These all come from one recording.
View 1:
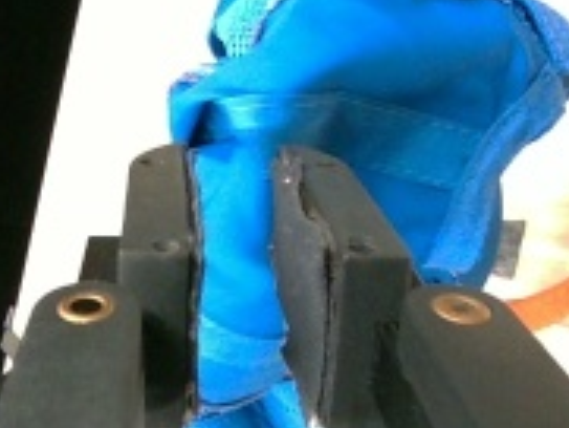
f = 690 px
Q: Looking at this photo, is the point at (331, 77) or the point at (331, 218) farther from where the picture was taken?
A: the point at (331, 77)
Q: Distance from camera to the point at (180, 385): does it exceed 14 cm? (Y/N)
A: N
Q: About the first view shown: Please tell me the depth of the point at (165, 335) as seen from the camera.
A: approximately 7.8 cm
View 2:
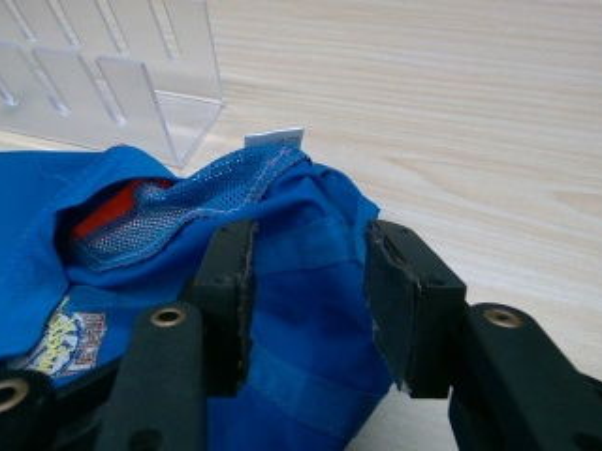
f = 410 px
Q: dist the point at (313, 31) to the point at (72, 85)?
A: approximately 19.5 cm
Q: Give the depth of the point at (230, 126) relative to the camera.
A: approximately 25.6 cm
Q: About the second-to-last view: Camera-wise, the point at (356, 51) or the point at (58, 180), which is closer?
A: the point at (356, 51)
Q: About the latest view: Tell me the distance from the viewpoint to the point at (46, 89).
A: approximately 21.3 cm
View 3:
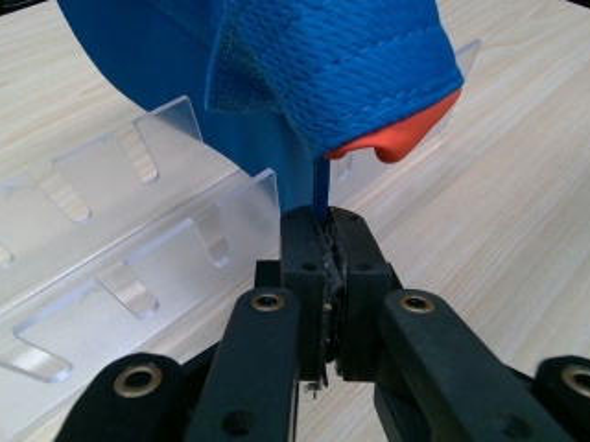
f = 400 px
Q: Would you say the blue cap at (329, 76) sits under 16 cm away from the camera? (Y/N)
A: Y
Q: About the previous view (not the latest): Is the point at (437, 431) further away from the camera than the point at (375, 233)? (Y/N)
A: Y
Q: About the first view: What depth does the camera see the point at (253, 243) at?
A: approximately 12.3 cm
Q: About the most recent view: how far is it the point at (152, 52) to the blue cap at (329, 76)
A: approximately 13.3 cm
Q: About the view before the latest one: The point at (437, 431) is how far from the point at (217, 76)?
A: approximately 22.4 cm
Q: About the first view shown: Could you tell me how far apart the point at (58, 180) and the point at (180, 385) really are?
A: approximately 52.0 cm
